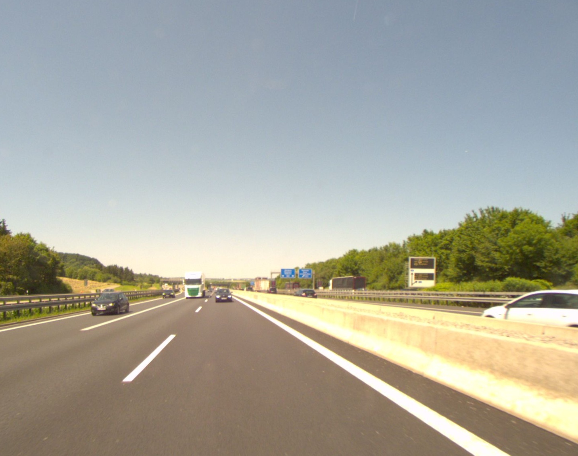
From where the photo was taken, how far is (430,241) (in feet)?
268

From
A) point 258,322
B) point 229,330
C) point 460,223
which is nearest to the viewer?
point 229,330

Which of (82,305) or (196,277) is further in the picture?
(196,277)

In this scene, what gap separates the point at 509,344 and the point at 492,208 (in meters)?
66.7

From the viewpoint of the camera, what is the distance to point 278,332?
12.8 metres

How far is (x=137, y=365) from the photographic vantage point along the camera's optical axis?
7151mm

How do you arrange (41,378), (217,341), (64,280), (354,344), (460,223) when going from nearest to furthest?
(41,378) → (354,344) → (217,341) → (64,280) → (460,223)

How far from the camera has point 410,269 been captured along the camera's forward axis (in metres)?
73.9

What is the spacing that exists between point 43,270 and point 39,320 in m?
43.5

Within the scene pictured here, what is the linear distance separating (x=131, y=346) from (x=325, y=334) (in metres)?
5.92

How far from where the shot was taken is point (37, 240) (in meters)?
52.1

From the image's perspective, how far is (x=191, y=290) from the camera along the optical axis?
51.3m

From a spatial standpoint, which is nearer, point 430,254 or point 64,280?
point 64,280

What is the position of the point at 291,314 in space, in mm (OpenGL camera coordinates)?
(-32, -4172, -17475)

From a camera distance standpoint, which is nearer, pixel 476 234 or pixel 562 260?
pixel 562 260

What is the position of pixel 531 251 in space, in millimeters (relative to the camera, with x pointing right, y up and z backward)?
(29294, -3576, -52212)

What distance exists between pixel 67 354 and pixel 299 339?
6.57 meters

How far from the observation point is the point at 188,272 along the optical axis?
54.3 m

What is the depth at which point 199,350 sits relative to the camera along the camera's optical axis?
29.7ft

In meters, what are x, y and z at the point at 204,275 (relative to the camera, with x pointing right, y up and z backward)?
(-15.28, -8.43, -63.15)

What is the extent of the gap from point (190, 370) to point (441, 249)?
3041 inches

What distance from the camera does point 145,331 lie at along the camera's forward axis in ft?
42.9

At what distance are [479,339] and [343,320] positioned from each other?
3.51 m
